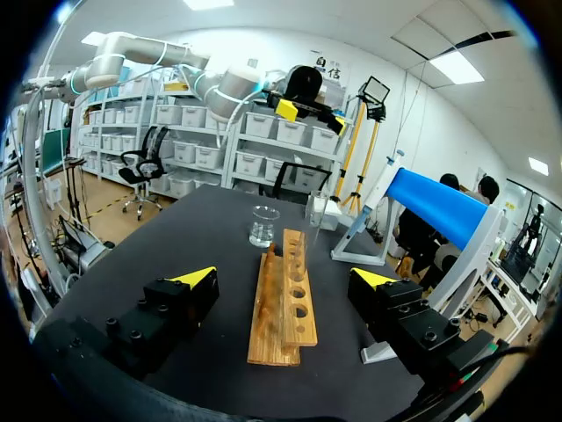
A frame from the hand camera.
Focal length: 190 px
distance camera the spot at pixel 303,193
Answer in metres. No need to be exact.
Roughly 1.9 m.

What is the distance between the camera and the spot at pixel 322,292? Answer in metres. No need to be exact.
Roughly 0.3 m.

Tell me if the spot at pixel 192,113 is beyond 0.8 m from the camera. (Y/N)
Y.

